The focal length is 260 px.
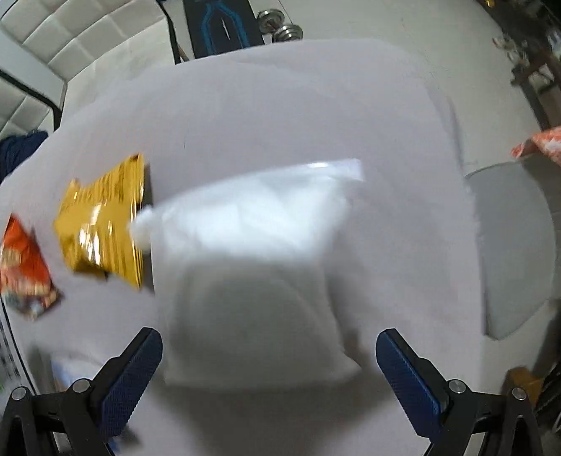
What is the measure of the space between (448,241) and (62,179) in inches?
13.37

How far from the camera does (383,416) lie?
14.2cm

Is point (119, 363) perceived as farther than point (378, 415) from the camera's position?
No

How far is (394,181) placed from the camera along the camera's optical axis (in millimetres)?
156

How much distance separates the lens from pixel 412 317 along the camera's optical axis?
0.147 meters

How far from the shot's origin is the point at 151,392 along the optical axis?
16.9cm

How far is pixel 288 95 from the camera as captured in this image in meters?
0.168

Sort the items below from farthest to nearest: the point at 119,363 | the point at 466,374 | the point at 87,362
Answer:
the point at 87,362, the point at 466,374, the point at 119,363

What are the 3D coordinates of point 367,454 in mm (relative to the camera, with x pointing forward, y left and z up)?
(139, -74, -178)

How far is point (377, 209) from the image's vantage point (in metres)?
0.156

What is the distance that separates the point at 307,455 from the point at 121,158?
28.7cm

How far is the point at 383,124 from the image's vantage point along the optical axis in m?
0.159

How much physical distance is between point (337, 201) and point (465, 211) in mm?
95

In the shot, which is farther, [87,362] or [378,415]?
[87,362]

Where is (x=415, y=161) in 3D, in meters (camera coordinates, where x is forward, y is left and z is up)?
(0.154, -0.091, 0.047)

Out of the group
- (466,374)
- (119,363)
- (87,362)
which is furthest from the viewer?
(87,362)

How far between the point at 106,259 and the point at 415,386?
17.9 centimetres

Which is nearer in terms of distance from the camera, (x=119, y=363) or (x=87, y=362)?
(x=119, y=363)

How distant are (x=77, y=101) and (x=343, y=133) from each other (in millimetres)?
868

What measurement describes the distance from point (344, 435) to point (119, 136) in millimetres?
305

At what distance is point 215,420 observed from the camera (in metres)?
0.160

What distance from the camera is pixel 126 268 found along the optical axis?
0.463 feet

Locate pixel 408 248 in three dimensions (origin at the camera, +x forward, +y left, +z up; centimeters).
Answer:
(15.2, -8.2, -1.1)
